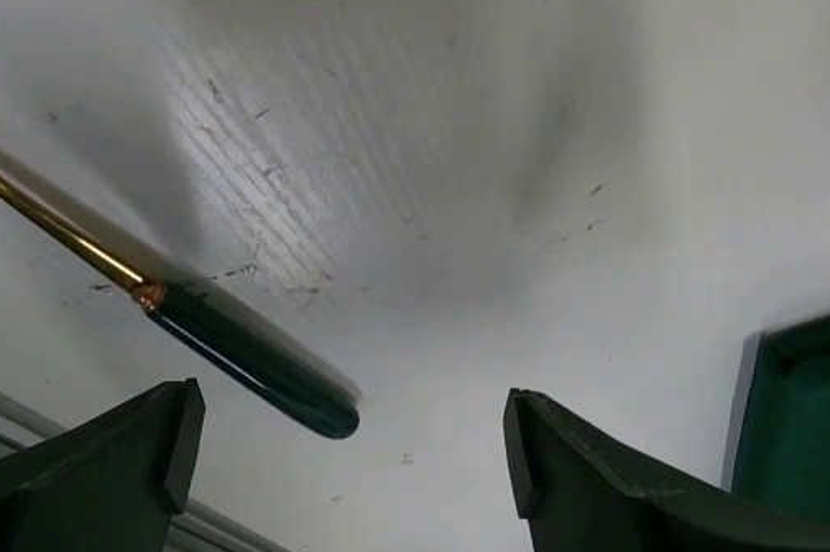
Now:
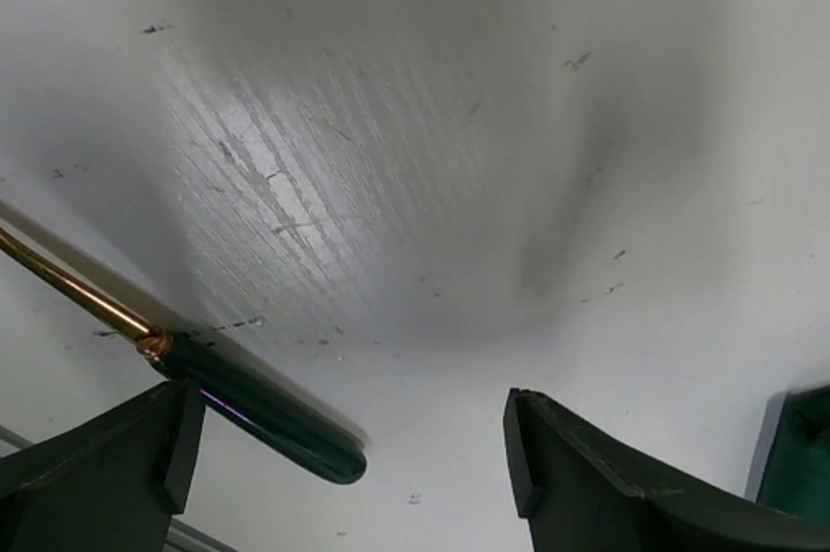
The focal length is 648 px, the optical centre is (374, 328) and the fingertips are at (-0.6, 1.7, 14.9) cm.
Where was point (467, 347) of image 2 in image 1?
[455, 294]
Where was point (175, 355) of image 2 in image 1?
[169, 305]
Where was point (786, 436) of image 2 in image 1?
[763, 374]
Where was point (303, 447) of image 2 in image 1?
[296, 401]
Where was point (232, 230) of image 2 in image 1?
[222, 173]
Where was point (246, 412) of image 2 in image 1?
[240, 363]
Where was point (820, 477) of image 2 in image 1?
[797, 412]
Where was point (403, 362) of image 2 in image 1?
[392, 310]
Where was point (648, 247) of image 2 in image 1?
[620, 181]
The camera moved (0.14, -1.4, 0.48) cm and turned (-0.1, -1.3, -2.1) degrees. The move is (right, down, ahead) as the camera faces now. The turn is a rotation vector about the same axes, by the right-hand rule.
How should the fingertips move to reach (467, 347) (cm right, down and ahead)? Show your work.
In image 1: (455, 294)
Lens distortion: small
Without the rotation = (455, 294) rotated by (0.1, 1.3, 2.1) degrees = (471, 296)
Shift in y = 296 - 347 = -51 px
Pixels from centre = 296 - 328 = -32 px
Depth = (focal length · move down - pixels from centre · move ahead) / shift = (648 · (-1.4) - (-32) · 0.48) / (-51) = (-907.2 - (-15.36)) / (-51) = -891.84 / (-51) = 17.5 cm
Right of the camera = (x - centre x) · depth / focal length = (467 - 374) · 17.5 / 648 = 2.5 cm
Down from the camera = (y - centre y) · depth / focal length = (347 - 328) · 17.5 / 648 = 0.5 cm
Offset = (right, down, depth) - fingertips = (2.5, 0.5, 17.5) - (-0.6, 1.7, 14.9) = (3.1, -1.2, 2.6) cm
Between the fingers? no
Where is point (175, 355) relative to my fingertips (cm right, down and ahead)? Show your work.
In image 1: (169, 305)
Lens distortion: small
Without the rotation = (169, 305) rotated by (0.1, 1.3, 2.1) degrees = (186, 297)
Shift in y = 297 - 355 = -58 px
Pixels from centre = 297 - 328 = -31 px
Depth = (focal length · move down - pixels from centre · move ahead) / shift = (648 · (-1.4) - (-31) · 0.48) / (-58) = (-907.2 - (-14.88)) / (-58) = -892.32 / (-58) = 15.4 cm
Right of the camera = (x - centre x) · depth / focal length = (175 - 374) · 15.4 / 648 = -4.7 cm
Down from the camera = (y - centre y) · depth / focal length = (355 - 328) · 15.4 / 648 = 0.6 cm
Offset = (right, down, depth) - fingertips = (-4.7, 0.6, 15.4) - (-0.6, 1.7, 14.9) = (-4.1, -1.1, 0.5) cm
Between the fingers? maybe
